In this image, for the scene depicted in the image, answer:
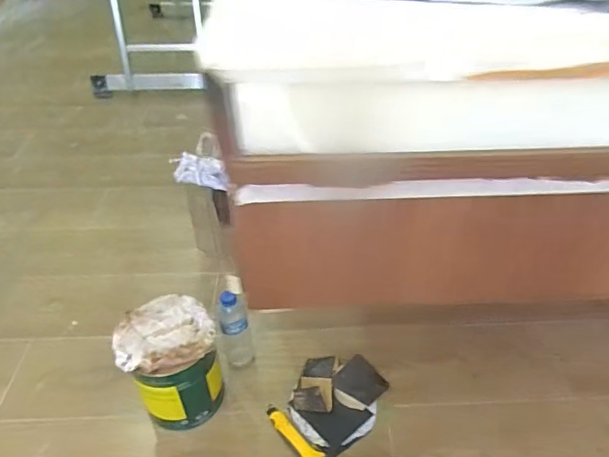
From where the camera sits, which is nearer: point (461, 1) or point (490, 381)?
point (461, 1)

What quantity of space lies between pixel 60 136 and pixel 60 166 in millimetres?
253

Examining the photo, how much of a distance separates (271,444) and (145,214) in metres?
0.846

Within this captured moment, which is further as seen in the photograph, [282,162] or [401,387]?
[401,387]

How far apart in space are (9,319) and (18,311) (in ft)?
0.084

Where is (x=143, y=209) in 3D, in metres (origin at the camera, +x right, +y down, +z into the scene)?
(-0.501, -0.059, 1.496)

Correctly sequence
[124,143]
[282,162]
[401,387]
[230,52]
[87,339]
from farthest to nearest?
[124,143] > [87,339] > [401,387] > [282,162] > [230,52]

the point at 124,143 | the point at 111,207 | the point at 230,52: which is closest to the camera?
the point at 230,52

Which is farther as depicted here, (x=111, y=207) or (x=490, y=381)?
(x=111, y=207)

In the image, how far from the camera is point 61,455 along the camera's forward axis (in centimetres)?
91.8

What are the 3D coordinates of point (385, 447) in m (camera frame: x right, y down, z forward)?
(0.157, 0.419, 0.895)

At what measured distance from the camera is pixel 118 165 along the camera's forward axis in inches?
66.80

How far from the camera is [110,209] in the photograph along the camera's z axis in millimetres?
1502

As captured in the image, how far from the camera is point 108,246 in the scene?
140.0cm

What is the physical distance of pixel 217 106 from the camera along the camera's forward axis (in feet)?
0.990

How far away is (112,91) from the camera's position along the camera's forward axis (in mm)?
2162

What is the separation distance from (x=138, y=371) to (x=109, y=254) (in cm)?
64.4

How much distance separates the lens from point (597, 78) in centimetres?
29.4

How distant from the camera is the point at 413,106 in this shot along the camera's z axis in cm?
29.3

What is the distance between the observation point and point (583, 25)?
31.2 cm

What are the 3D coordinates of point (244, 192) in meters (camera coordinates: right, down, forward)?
(-0.043, -0.026, 0.346)

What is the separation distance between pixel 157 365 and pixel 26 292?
2.154ft

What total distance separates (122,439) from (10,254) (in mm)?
701
